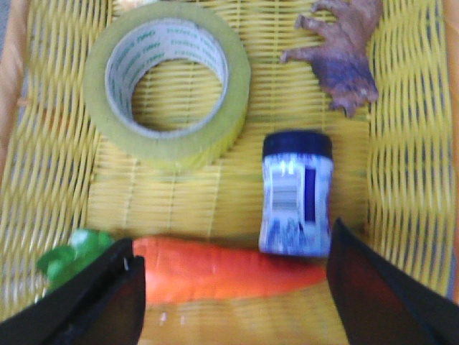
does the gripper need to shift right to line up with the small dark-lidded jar yes
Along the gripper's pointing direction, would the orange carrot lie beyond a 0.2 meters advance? no
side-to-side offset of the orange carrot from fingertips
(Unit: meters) left 0.006 meters
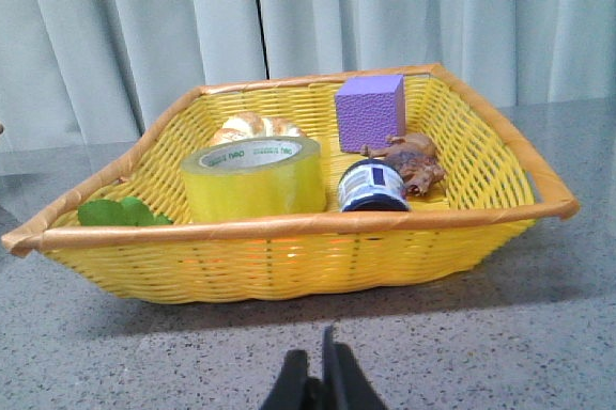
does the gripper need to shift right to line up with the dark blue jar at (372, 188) yes
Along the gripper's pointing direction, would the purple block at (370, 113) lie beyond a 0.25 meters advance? yes
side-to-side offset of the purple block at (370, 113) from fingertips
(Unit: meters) right 0.053 meters
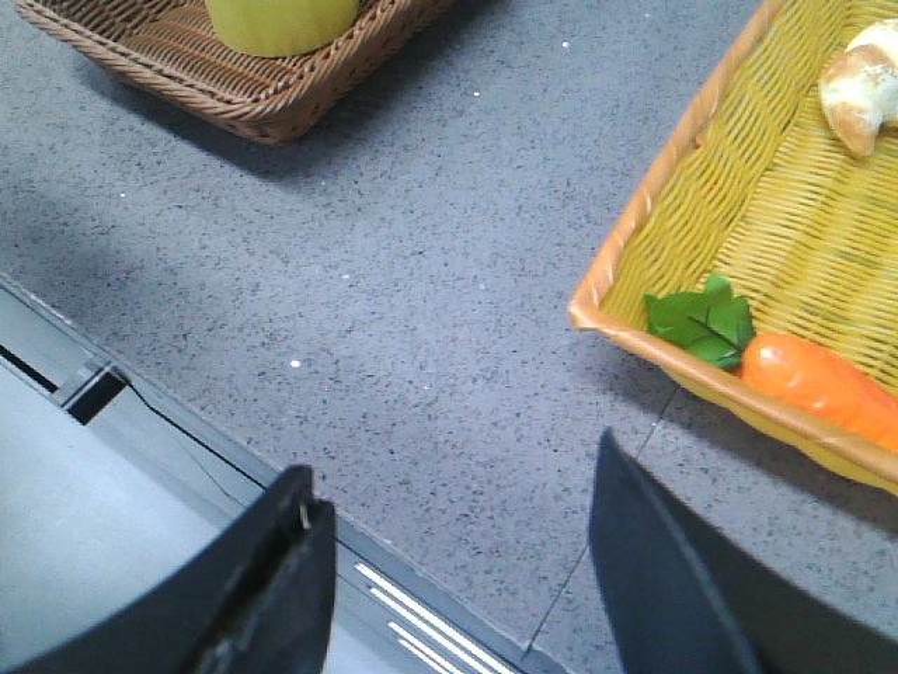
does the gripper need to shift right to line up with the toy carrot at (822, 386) yes
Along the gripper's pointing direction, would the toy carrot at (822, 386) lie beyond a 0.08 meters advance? yes
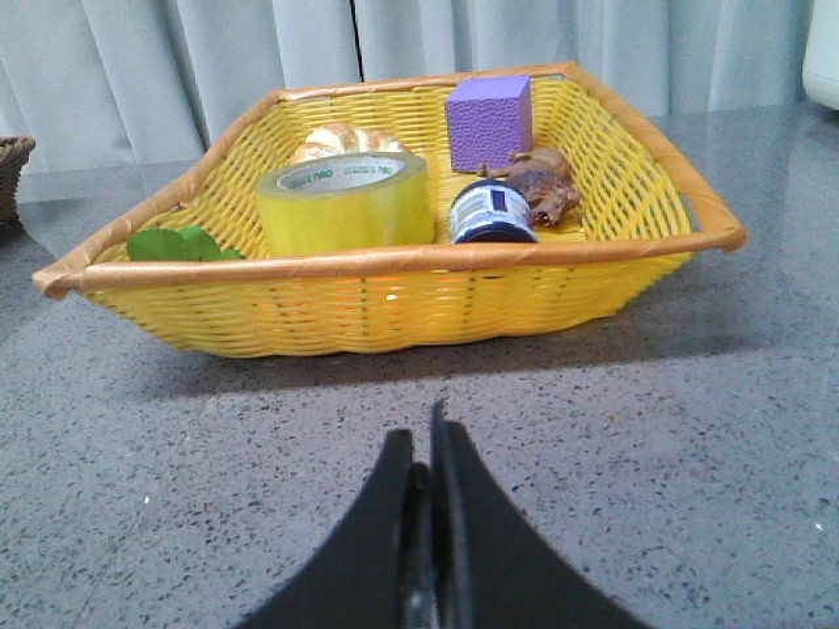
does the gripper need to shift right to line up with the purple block yes
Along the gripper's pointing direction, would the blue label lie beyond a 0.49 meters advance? no
